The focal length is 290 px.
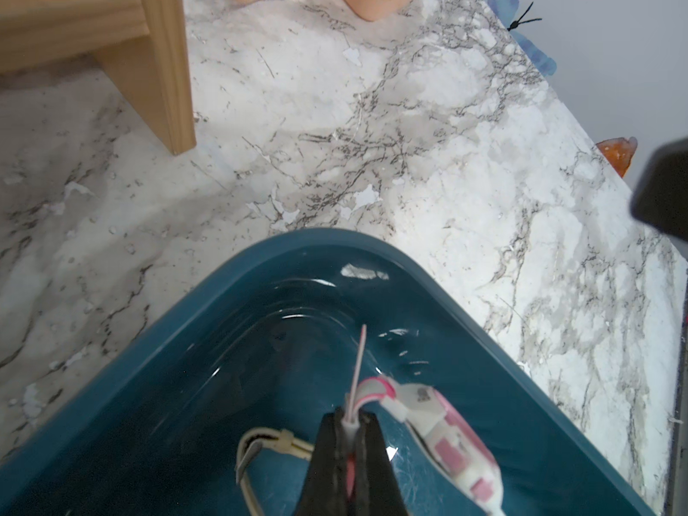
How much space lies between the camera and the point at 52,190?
0.398ft

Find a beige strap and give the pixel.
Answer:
[249,452]

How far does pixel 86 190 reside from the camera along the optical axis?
12.6 centimetres

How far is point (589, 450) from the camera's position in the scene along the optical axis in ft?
0.359

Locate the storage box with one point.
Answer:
(330,236)

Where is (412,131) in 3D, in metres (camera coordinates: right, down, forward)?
(0.051, -0.087, 0.216)

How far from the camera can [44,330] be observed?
10.9 cm

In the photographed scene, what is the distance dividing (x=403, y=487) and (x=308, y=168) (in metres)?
0.166

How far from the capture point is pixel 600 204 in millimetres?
301

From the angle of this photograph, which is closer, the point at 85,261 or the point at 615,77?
the point at 85,261

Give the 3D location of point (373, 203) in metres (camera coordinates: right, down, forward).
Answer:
(0.019, -0.032, 0.184)

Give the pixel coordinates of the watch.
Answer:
(442,428)

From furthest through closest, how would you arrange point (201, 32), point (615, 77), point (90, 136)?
1. point (615, 77)
2. point (201, 32)
3. point (90, 136)

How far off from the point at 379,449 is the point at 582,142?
0.392m

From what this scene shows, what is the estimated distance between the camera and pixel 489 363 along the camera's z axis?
0.354 ft

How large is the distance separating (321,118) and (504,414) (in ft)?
0.589

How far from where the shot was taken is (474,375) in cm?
11.8

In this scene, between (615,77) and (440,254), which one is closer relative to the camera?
(440,254)

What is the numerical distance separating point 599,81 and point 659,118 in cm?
7.6

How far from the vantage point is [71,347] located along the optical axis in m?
0.111
